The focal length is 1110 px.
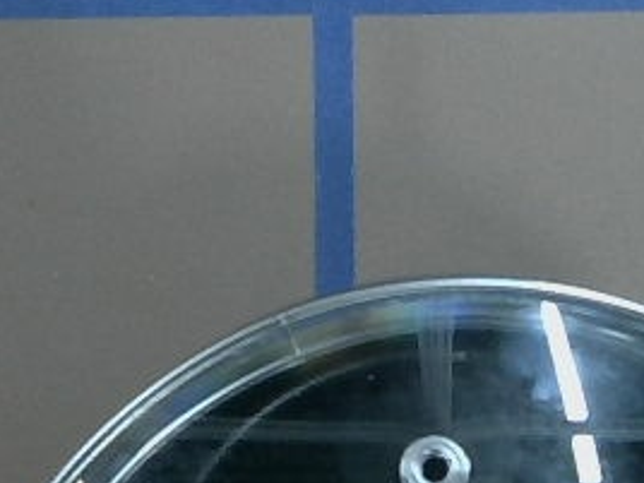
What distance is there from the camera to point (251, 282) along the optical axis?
0.28 metres

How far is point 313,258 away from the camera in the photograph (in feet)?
0.93

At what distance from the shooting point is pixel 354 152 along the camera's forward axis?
0.936 feet

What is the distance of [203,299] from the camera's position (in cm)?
28.4

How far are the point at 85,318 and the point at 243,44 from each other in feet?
0.26

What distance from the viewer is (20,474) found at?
28.2 cm

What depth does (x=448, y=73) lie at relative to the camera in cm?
28.6

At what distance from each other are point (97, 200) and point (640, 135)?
0.457ft

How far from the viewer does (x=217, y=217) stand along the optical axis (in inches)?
11.24

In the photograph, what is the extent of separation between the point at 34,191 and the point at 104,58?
0.04 metres

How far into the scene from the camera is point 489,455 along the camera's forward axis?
24.0 cm

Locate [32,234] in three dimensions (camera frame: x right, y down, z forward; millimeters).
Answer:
(-73, -2, 288)

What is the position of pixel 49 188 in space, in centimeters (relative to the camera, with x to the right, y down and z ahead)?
(-6.9, -1.3, 28.9)

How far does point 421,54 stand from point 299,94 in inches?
1.30

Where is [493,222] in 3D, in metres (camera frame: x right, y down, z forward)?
(0.044, -0.005, 0.281)

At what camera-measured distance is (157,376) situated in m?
0.28
